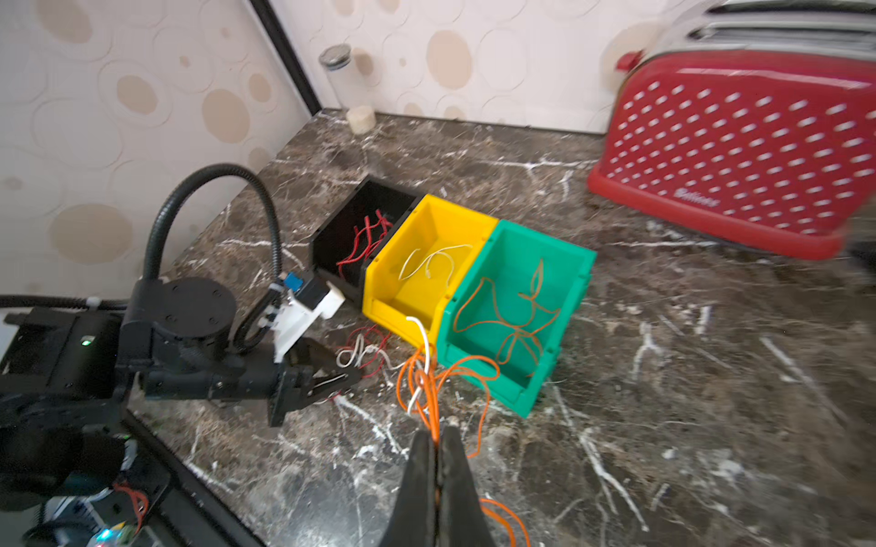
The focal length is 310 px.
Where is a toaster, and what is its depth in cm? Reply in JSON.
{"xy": [740, 152], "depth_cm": 32.4}
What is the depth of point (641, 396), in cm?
33.0
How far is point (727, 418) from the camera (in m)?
0.305
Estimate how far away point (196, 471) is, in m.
0.389
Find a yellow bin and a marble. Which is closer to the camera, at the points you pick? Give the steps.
Yellow bin: at (442, 226), depth: about 47.3 cm
Marble: at (698, 434), depth: about 30.4 cm
Depths: 30.4 < 47.3
Closer: marble
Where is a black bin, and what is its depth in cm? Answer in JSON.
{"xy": [375, 196], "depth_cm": 52.3}
